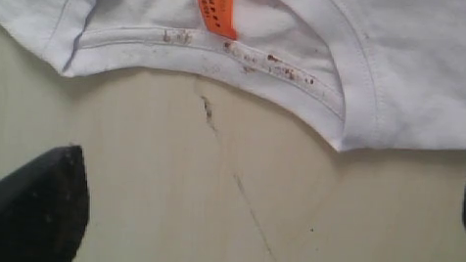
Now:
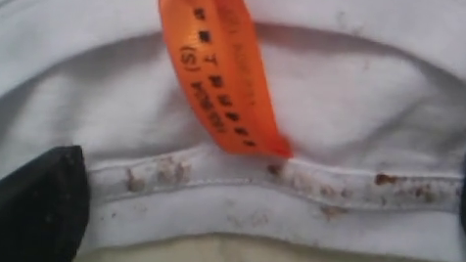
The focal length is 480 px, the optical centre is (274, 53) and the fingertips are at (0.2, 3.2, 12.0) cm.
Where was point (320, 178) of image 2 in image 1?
[245, 51]
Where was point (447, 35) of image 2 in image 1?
[305, 3]
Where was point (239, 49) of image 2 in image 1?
out of view
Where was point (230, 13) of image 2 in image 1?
out of view
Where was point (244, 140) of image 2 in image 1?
[216, 22]
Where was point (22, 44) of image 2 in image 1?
out of view
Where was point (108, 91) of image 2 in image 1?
out of view
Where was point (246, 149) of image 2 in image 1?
[216, 28]
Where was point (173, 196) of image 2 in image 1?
[181, 49]
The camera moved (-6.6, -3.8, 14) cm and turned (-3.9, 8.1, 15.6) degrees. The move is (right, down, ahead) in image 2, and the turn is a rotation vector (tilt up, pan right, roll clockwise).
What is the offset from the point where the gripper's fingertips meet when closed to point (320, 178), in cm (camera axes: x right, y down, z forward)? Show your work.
Match in image 1: (245, 51)
Lens distortion: small
Corrected for the turn = (245, 51) rotated by (3.9, -8.1, -15.6) degrees = (173, 36)
Shift in x = 173 − 320 = -147 px
Pixels from centre = 173 − 274 = -101 px
Depth = (focal length × move right − pixels from centre × move ahead) ÷ shift = (480 × (-6.6) − (-101) × 14) ÷ (-147) = (-3168 − (-1414)) ÷ (-147) = -1754 ÷ (-147) = 11.9 cm
Right of the camera = (x − centre x) × depth ÷ focal length = (320 − 274) × 11.9 ÷ 480 = 1.1 cm
Down from the camera = (y − centre y) × depth ÷ focal length = (178 − 53) × 11.9 ÷ 480 = 3.1 cm
From the fingertips = (right, down, depth) − fingertips = (1.1, 3.1, 11.9) − (0.2, 3.2, 12.0) = (0.9, -0.1, -0.1) cm
Between the fingers? yes
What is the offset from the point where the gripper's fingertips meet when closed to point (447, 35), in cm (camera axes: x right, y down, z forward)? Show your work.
Match in image 1: (305, 3)
Lens distortion: small
Corrected for the turn = (305, 3) rotated by (3.9, -8.1, -15.6) degrees = (219, -28)
Shift in x = 219 − 447 = -228 px
Pixels from centre = 219 − 274 = -55 px
Depth = (focal length × move right − pixels from centre × move ahead) ÷ shift = (480 × (-6.6) − (-55) × 14) ÷ (-228) = (-3168 − (-770)) ÷ (-228) = -2398 ÷ (-228) = 10.5 cm
Right of the camera = (x − centre x) × depth ÷ focal length = (447 − 274) × 10.5 ÷ 480 = 3.8 cm
Down from the camera = (y − centre y) × depth ÷ focal length = (35 − 53) × 10.5 ÷ 480 = -0.4 cm
From the fingertips = (right, down, depth) − fingertips = (3.8, -0.4, 10.5) − (0.2, 3.2, 12.0) = (3.6, -3.6, -1.5) cm
Between the fingers? no
